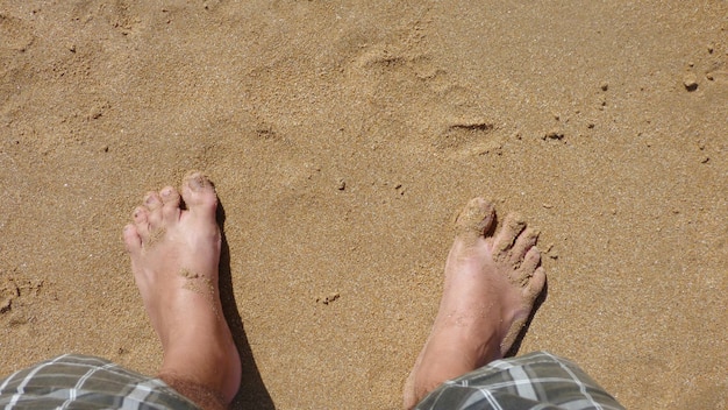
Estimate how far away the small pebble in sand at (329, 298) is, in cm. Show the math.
Edges: (315, 302), (340, 294)
Real span ≈ 2.8 cm
Span in pixels = sqrt((340 - 315)^2 + (302 - 294)^2) = 26 px
Focal length ≈ 670 px
Depth = focal length * real span / span in pixels = 670 * 2.8 / 26 = 72.2 cm
